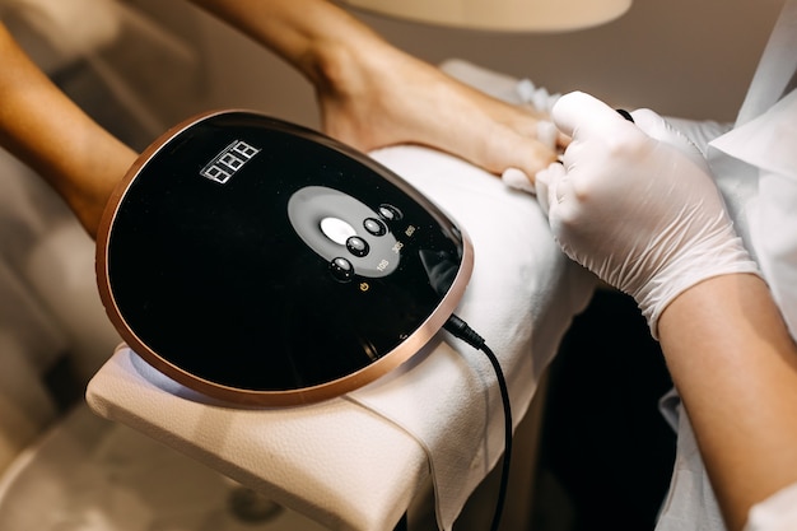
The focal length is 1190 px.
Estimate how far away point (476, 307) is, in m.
0.67
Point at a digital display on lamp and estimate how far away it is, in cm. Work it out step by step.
Pixel: (229, 162)
Edge pixels: (205, 177), (251, 145)
Size in pixels = sqrt((251 - 205)^2 + (177 - 145)^2) = 56 px
Real size: about 3.1 cm
Depth = focal length * real size / size in pixels = 1190 * 3.1 / 56 = 65.9 cm
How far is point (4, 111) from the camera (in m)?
0.73
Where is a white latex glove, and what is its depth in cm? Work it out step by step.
Pixel: (638, 205)
Edge pixels: (554, 108), (702, 279)
Size in pixels = sqrt((702 - 554)^2 + (279 - 108)^2) = 226 px
Real size: about 12.4 cm
Depth = focal length * real size / size in pixels = 1190 * 12.4 / 226 = 65.3 cm
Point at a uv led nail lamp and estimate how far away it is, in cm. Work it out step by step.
Pixel: (273, 261)
Edge pixels: (99, 236), (464, 289)
Size in pixels = sqrt((464 - 99)^2 + (289 - 236)^2) = 369 px
Real size: about 19.7 cm
Depth = focal length * real size / size in pixels = 1190 * 19.7 / 369 = 63.5 cm
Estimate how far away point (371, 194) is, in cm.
67.5
